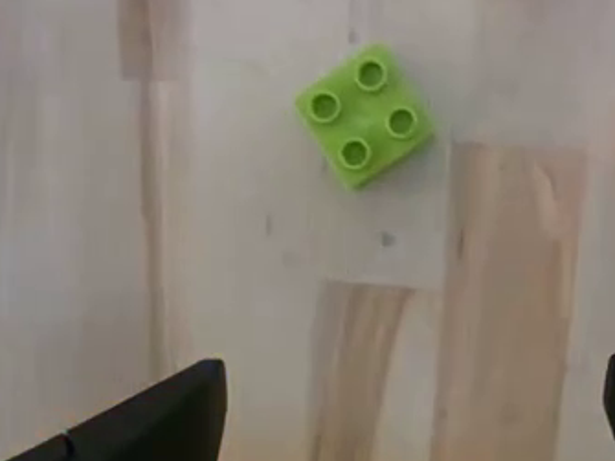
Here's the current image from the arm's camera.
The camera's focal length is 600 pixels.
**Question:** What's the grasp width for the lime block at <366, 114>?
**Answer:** 31 mm.

